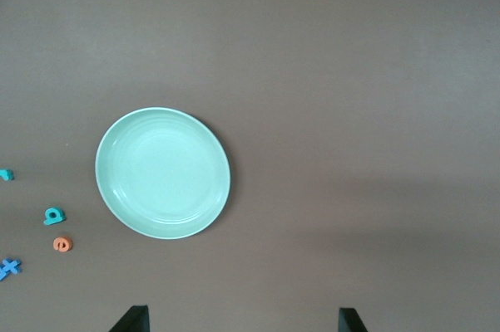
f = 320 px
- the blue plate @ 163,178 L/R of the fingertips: left
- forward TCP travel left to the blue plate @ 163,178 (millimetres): 340
